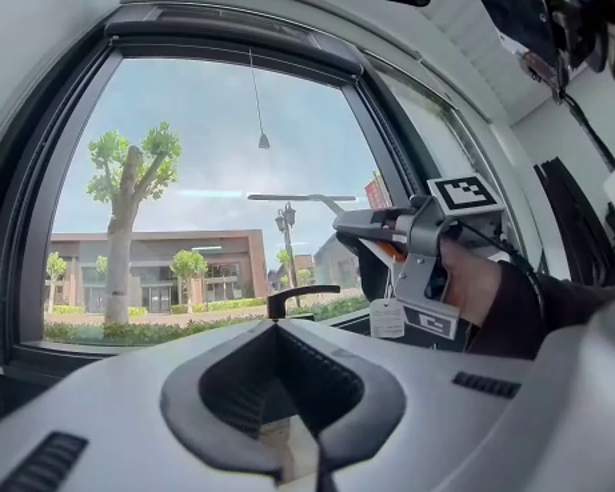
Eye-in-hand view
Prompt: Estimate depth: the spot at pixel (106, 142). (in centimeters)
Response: about 26.0 cm

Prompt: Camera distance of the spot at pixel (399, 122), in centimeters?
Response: about 52.9 cm

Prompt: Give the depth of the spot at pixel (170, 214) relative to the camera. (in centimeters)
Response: about 30.8 cm

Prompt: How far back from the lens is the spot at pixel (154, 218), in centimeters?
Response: about 29.4 cm

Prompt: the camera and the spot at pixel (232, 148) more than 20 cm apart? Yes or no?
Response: yes

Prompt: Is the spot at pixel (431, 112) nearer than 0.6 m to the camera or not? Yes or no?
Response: no

